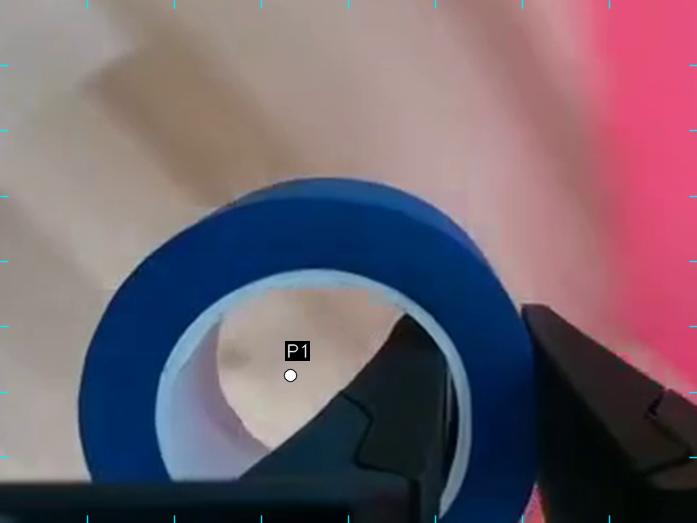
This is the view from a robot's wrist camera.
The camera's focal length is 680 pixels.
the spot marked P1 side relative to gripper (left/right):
left
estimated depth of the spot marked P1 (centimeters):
18
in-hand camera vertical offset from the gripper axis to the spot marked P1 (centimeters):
down: 5
